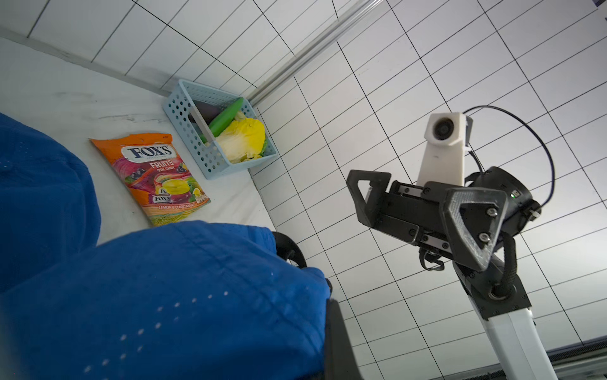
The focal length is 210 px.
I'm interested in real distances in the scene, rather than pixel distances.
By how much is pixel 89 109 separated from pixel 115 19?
0.160 metres

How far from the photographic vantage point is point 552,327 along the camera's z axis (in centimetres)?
54.0

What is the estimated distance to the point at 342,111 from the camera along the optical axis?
67.1 cm

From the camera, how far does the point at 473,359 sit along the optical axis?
1.938 feet

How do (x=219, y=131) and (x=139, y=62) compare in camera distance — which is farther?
(x=219, y=131)

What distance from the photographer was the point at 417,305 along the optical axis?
24.78 inches

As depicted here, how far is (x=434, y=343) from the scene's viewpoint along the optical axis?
0.621 meters

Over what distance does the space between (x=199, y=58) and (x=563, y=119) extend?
89.5 centimetres

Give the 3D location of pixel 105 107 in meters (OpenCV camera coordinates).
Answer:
(-0.367, -0.139, 0.377)

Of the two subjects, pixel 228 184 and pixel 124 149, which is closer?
pixel 124 149

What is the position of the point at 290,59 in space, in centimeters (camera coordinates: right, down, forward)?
(-7.2, -39.9, 69.2)

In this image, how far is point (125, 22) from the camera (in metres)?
0.386

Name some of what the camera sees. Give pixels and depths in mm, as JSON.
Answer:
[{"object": "orange candy bag", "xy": [157, 174], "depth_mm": 375}, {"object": "green cucumber", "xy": [226, 116], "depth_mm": 607}, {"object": "yellow leafy cabbage", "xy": [242, 138], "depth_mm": 577}]

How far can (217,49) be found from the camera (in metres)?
0.529

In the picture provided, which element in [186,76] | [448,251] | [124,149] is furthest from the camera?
[186,76]

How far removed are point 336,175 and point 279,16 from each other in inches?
16.84

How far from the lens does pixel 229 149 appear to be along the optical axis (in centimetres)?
53.3

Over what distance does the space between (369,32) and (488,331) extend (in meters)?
0.713
